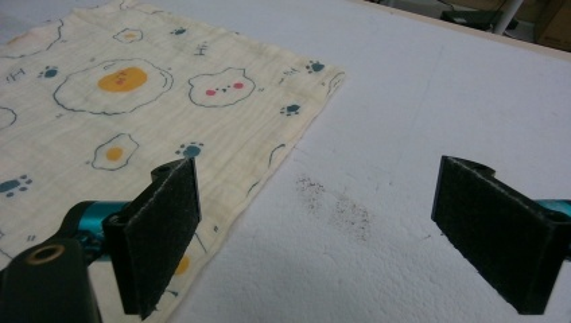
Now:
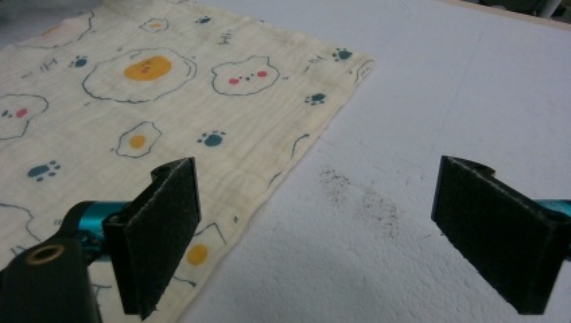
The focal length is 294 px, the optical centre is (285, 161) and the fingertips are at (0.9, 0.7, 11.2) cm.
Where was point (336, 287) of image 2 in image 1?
[313, 289]
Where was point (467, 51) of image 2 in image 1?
[430, 65]
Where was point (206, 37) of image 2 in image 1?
[182, 48]
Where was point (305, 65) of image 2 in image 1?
[280, 77]
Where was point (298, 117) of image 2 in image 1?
[274, 128]
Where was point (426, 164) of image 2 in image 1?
[394, 171]
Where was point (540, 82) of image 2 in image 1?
[494, 94]
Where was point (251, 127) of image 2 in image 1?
[228, 138]
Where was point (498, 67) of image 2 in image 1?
[458, 80]
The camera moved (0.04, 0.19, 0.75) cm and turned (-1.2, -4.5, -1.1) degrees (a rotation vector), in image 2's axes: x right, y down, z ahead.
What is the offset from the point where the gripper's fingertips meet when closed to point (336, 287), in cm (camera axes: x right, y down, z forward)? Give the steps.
In image 1: (313, 289)
Lens distortion: small
With the camera's turn undone = (313, 289) rotated by (1.2, 4.5, 1.1) degrees = (334, 284)
Disparity in y = 284 - 287 = -3 px, too small to triangulate
Depth ≈ 13.1 cm
Right of the camera = (x - centre x) · depth / focal length = (336 - 285) · 13.1 / 294 = 2.3 cm
Down from the camera = (y - centre y) · depth / focal length = (287 - 161) · 13.1 / 294 = 5.6 cm
From the fingertips = (right, down, depth) - fingertips = (2.3, 5.6, 13.1) - (0.9, 0.7, 11.2) = (1.4, 4.9, 1.9) cm
Would closing now pinch that exact spot? no
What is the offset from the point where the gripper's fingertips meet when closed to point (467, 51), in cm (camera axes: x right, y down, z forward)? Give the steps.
In image 1: (430, 65)
Lens distortion: small
With the camera's turn undone = (430, 65) rotated by (1.2, 4.5, 1.1) degrees = (463, 57)
Disparity in y = 57 - 51 = 6 px, too small to triangulate
Depth ≈ 25.9 cm
Right of the camera ≈ 16.3 cm
Down from the camera ≈ -9.7 cm
From the fingertips = (right, down, depth) - fingertips = (16.3, -9.7, 25.9) - (0.9, 0.7, 11.2) = (15.4, -10.4, 14.7) cm
Would closing now pinch that exact spot? no
